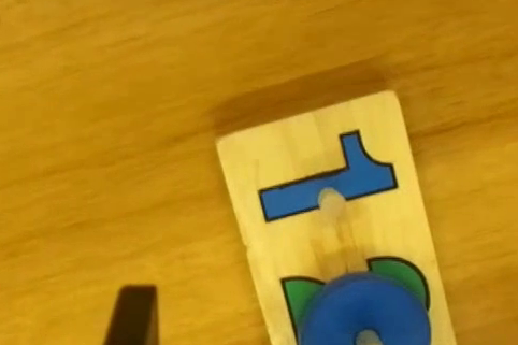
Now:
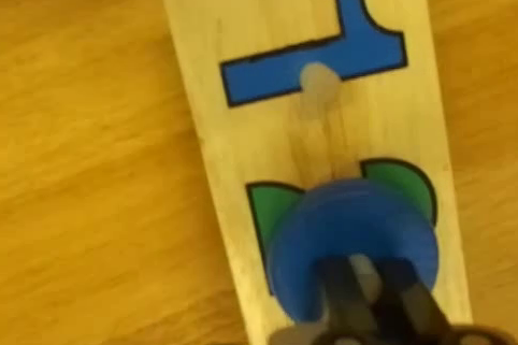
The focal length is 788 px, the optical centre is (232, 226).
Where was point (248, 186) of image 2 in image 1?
moved
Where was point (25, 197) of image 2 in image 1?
out of view
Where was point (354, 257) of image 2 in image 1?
moved
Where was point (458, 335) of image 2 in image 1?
on the gripper
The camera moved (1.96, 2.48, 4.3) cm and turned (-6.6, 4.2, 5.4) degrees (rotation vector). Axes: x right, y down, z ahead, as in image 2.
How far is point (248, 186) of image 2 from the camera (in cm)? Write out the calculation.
In image 1: it moved, so can't triangulate
Estimated depth ~ 19.4 cm
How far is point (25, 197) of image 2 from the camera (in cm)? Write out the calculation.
In image 1: out of view, so can't triangulate
Estimated depth ~ 20.6 cm
